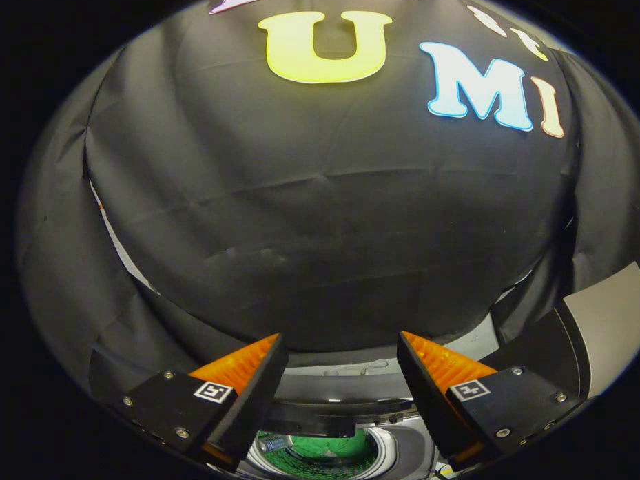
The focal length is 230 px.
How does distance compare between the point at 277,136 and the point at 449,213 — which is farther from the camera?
the point at 449,213

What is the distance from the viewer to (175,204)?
464 millimetres

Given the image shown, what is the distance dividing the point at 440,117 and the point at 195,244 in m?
0.728

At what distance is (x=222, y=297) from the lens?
2.067 feet

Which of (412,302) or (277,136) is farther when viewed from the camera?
(412,302)

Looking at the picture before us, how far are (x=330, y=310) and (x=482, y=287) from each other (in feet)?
2.146

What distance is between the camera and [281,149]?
1.566 ft

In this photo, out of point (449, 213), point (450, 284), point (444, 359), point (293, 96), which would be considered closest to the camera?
point (444, 359)

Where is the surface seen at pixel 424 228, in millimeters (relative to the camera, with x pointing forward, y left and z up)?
(600, -300, 41)

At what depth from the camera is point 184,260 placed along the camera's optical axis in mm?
534

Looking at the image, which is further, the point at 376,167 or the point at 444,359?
the point at 376,167

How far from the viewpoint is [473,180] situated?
0.513 meters

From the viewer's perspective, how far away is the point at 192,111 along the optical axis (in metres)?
0.369

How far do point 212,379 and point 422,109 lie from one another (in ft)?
2.098

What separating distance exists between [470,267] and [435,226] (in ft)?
0.919

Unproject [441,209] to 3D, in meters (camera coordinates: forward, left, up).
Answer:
(0.569, -0.343, 0.102)

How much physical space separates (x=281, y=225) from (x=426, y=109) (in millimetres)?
506

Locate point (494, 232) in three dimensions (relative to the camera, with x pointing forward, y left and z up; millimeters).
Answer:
(604, -594, 36)

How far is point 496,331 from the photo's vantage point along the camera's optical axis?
0.805 metres

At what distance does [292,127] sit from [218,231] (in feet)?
1.118

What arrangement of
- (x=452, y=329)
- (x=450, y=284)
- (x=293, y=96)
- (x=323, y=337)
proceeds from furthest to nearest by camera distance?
(x=452, y=329) > (x=323, y=337) > (x=450, y=284) > (x=293, y=96)

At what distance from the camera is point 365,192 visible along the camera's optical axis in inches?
21.56

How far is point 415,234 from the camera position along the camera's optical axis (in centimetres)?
61.1
